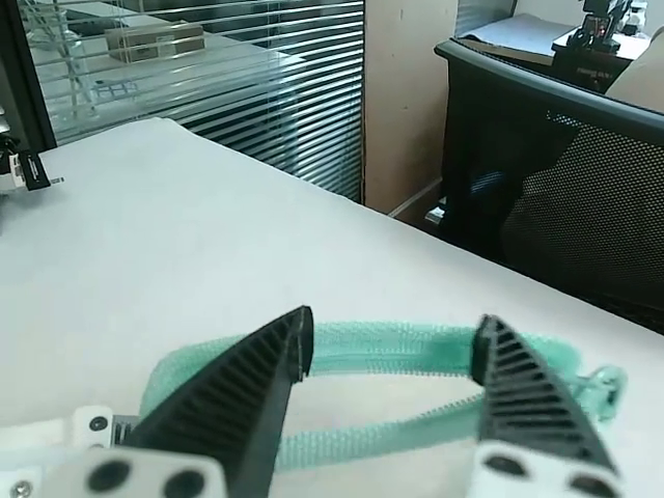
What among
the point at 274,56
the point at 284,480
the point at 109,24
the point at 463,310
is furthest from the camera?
the point at 274,56

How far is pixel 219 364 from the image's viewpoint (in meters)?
0.11

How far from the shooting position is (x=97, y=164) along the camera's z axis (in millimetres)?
579

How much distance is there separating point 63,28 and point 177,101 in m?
0.21

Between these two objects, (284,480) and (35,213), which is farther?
(35,213)

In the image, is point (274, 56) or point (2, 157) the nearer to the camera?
point (2, 157)

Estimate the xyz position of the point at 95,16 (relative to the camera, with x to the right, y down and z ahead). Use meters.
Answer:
(-0.356, -0.336, 0.674)

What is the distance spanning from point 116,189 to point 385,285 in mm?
330

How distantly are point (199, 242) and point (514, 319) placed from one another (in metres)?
0.32

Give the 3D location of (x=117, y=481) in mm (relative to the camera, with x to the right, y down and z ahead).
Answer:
(-34, 35, 71)

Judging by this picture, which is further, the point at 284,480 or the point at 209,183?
the point at 209,183

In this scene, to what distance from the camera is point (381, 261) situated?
48.7 centimetres

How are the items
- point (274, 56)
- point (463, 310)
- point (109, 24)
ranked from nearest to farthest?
point (463, 310)
point (109, 24)
point (274, 56)

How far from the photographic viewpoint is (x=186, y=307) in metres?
0.41

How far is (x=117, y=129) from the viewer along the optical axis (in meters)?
0.65

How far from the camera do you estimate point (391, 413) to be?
1.151ft

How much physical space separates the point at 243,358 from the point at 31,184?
19.56 inches

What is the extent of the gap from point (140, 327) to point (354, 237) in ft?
0.77

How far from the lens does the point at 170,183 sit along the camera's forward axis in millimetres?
561

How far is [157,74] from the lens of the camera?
785 millimetres

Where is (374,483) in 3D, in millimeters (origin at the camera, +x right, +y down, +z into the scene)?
(20, 154, 307)

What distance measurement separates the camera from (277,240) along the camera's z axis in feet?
1.63
